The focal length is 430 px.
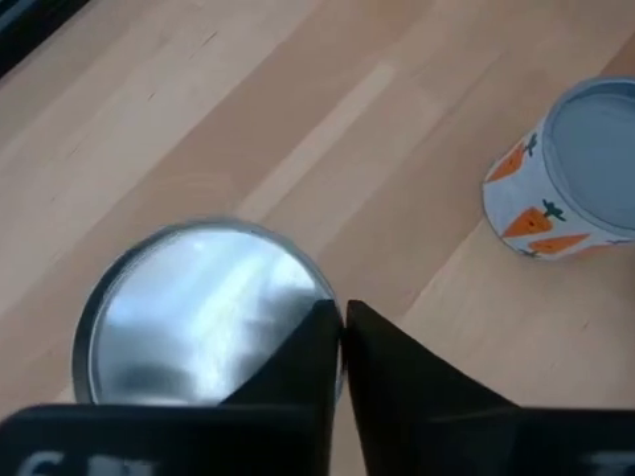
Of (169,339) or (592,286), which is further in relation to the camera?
(592,286)

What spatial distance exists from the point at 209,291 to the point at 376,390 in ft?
0.189

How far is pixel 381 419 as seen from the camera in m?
0.073

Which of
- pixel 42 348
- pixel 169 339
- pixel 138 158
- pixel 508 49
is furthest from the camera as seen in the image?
pixel 508 49

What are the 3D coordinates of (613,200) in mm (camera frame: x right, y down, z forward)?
(112, -14, 167)

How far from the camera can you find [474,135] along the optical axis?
0.228 meters

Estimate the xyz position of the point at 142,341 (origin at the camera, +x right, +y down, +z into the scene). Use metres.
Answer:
(-0.047, 0.028, 0.111)

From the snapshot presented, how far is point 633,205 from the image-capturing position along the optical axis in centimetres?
16.7

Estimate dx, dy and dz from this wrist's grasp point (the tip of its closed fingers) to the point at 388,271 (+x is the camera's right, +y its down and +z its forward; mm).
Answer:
(29, -4, 100)

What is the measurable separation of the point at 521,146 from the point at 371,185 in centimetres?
7.0

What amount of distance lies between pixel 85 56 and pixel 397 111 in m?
0.173

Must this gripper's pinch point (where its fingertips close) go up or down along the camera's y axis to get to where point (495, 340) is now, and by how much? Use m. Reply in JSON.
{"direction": "down", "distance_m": 0.028}

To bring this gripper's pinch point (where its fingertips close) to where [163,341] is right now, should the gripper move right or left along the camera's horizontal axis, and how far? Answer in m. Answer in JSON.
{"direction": "left", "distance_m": 0.046}

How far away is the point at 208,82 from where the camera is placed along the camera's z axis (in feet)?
0.750

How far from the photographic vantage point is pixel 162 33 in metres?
0.234

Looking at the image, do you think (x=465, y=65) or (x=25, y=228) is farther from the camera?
(x=465, y=65)

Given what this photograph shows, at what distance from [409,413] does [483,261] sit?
16.8 cm

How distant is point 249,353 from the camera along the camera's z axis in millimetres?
112

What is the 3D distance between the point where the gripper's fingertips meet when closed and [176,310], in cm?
4.3

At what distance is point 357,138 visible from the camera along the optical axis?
0.225 metres

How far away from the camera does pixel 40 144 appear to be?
8.55 inches

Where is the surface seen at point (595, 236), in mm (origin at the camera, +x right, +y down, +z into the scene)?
(107, -1, 168)

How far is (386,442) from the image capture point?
0.071 meters

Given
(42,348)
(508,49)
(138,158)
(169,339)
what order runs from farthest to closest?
(508,49) → (138,158) → (42,348) → (169,339)

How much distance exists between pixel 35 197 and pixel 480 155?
0.755 feet

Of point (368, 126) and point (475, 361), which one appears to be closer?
point (475, 361)

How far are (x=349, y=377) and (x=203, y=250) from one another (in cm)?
5.3
